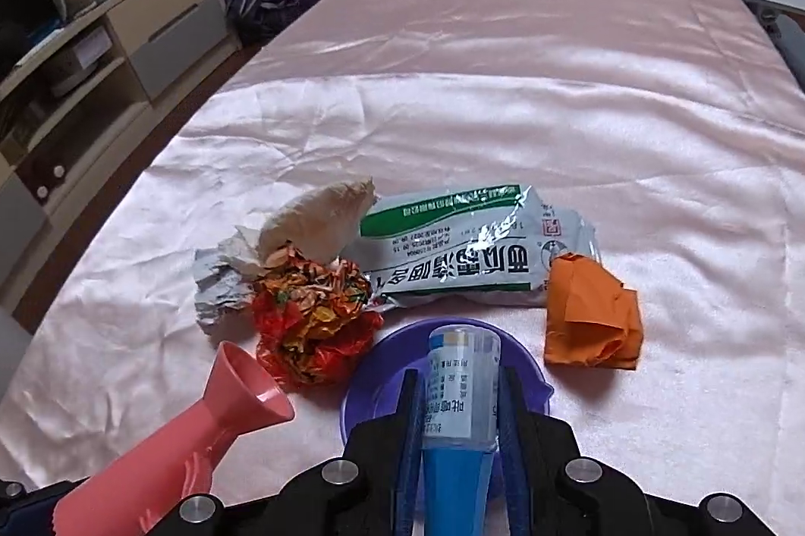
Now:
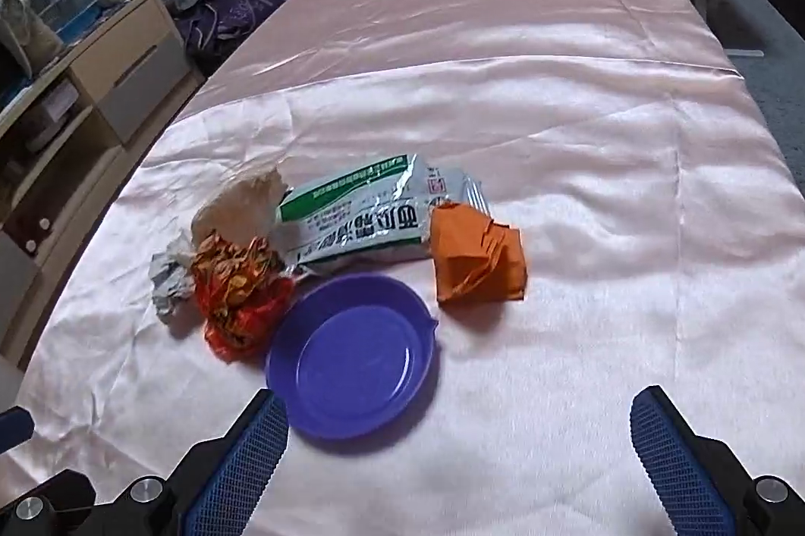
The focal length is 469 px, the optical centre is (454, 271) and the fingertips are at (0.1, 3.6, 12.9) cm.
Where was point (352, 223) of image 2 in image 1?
[453, 255]
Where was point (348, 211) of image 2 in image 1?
[446, 240]
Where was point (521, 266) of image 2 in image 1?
[639, 334]
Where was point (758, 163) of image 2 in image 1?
out of view
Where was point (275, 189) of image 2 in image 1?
[365, 203]
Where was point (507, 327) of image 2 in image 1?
[619, 399]
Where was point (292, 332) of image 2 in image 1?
[370, 374]
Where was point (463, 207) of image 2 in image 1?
[586, 261]
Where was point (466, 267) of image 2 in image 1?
[596, 335]
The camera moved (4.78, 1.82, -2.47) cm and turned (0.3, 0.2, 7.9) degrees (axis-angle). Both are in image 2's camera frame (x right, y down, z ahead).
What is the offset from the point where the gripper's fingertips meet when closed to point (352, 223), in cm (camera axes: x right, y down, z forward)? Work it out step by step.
In image 1: (453, 255)
Lens distortion: small
Without the rotation = (453, 255) rotated by (-0.3, -0.2, -7.9) degrees = (449, 258)
Shift in x = 449 - 352 = 97 px
Pixels from centre = 449 - 454 = -5 px
Depth = (focal length * move right - pixels from centre * move ahead) / shift = (469 * 4.78 - (-5) * (-2.47)) / 97 = (2241.82 - 12.35) / 97 = 2229.47 / 97 = 23.0 cm
Right of the camera = (x - centre x) * depth / focal length = (352 - 454) * 23.0 / 469 = -5.0 cm
Down from the camera = (y - centre y) * depth / focal length = (223 - 271) * 23.0 / 469 = -2.4 cm
Offset = (right, down, depth) - fingertips = (-5.0, -2.4, 23.0) - (0.1, 3.6, 12.9) = (-5.1, -6.0, 10.1) cm
Between the fingers? no
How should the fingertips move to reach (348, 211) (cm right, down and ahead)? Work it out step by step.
In image 1: (446, 240)
Lens distortion: small
Without the rotation = (446, 240) rotated by (-0.3, -0.2, -7.9) degrees = (440, 244)
Shift in x = 440 - 348 = 92 px
Pixels from centre = 440 - 454 = -14 px
Depth = (focal length * move right - pixels from centre * move ahead) / shift = (469 * 4.78 - (-14) * (-2.47)) / 92 = (2241.82 - 34.58) / 92 = 2207.24 / 92 = 24.0 cm
Right of the camera ~ -5.6 cm
Down from the camera ~ -3.1 cm
Offset = (right, down, depth) - fingertips = (-5.6, -3.1, 24.0) - (0.1, 3.6, 12.9) = (-5.7, -6.7, 11.1) cm
Between the fingers? no
